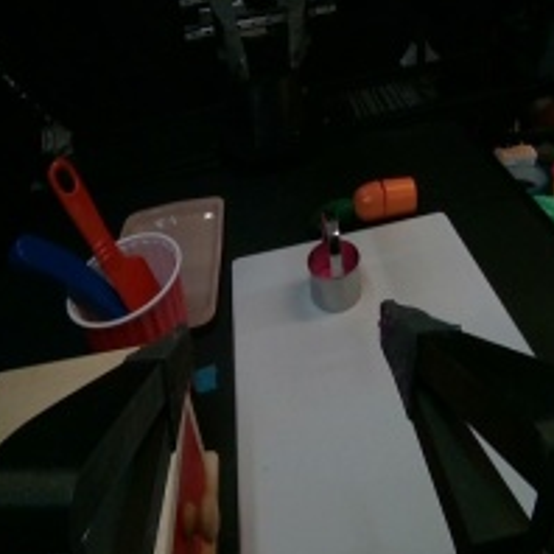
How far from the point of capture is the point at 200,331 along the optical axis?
1.483ft

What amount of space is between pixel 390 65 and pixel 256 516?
657 mm

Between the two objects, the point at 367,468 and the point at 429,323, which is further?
the point at 367,468

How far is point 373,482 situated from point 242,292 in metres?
0.218

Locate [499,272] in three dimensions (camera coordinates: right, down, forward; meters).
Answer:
(0.226, -0.003, 0.442)

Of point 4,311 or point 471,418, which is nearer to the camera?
point 471,418

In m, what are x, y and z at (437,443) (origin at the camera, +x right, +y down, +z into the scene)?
(0.043, 0.033, 0.116)

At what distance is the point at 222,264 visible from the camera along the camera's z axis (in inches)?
20.44

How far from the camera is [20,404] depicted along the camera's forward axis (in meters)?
0.280

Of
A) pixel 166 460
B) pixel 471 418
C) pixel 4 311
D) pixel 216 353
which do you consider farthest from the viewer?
pixel 4 311

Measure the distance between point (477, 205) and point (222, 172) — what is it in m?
0.360

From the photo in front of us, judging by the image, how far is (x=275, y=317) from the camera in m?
0.449

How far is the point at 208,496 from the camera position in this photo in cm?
29.3

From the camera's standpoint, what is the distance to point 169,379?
122 mm

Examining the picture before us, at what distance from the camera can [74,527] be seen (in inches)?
2.78

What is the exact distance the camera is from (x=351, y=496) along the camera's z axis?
1.047 feet

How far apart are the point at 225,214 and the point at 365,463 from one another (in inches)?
13.19

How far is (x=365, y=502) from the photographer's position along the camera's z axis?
12.38 inches

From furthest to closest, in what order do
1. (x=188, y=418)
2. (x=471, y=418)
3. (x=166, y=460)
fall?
(x=188, y=418), (x=166, y=460), (x=471, y=418)

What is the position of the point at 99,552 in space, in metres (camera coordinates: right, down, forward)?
(-0.041, 0.048, 0.102)

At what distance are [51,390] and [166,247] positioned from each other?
0.423 ft

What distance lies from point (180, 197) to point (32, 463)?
0.582 metres
